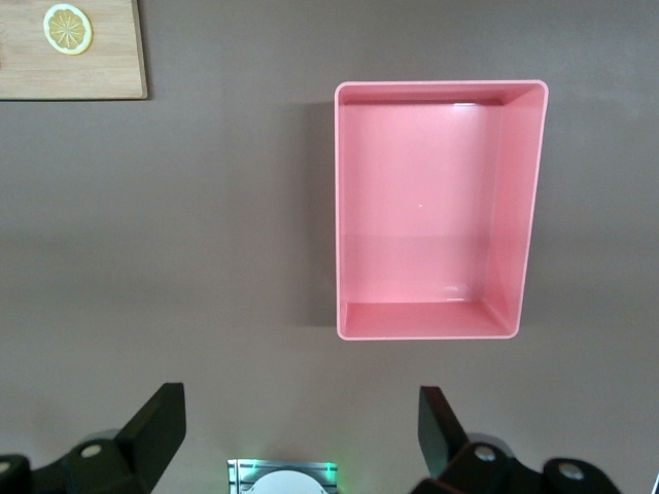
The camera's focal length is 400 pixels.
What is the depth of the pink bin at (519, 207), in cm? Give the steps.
Physical span ≈ 25.8 cm
Edge pixels: (336, 211), (534, 209)
Span in the image = √((534 - 336)² + (211 - 209)²) = 198 px
Depth = focal length × physical span / span in the image = 400 × 25.8 / 198 = 52.1 cm
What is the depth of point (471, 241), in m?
0.590
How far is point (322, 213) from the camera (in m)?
0.583
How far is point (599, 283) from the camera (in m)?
0.605
